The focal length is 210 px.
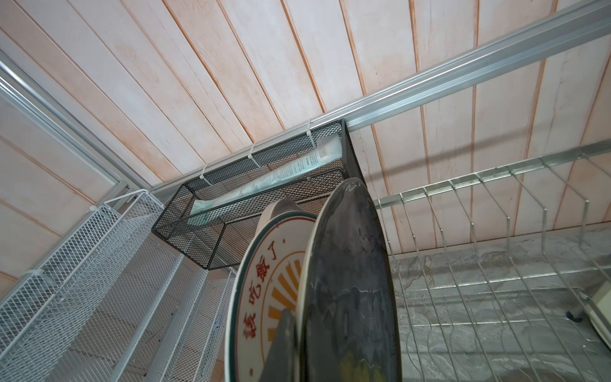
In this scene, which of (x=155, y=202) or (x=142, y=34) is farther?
(x=155, y=202)

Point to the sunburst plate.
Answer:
(264, 281)

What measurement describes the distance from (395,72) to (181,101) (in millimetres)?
342

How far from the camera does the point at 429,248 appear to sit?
1.728ft

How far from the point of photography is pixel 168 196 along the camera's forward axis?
0.449m

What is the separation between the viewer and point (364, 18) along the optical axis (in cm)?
27.1

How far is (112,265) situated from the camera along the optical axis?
0.304m

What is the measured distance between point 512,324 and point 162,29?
70.2cm

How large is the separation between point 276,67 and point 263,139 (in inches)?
4.56

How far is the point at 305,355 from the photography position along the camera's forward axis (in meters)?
0.071

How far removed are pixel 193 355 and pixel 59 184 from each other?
37.9 centimetres

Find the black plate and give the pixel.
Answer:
[347, 281]

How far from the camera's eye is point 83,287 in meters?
0.275

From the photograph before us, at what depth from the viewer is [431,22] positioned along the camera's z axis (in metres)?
0.266

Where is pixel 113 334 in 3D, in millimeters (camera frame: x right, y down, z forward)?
(-343, 236, 394)

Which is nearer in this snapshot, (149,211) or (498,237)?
(149,211)

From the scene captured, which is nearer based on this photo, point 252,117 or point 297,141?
point 297,141

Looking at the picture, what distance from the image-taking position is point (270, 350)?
71 millimetres

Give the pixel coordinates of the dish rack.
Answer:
(495,198)

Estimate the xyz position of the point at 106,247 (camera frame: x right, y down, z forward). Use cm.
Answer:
(-27.4, 6.7, 30.5)
